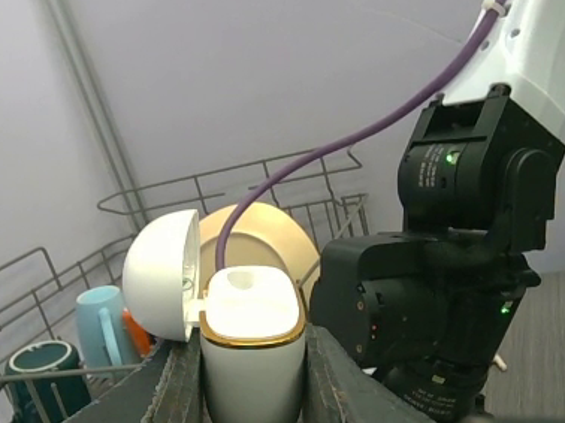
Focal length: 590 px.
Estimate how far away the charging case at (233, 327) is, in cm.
13.0
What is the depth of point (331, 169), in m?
0.86
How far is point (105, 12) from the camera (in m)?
0.93
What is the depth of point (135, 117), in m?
0.98
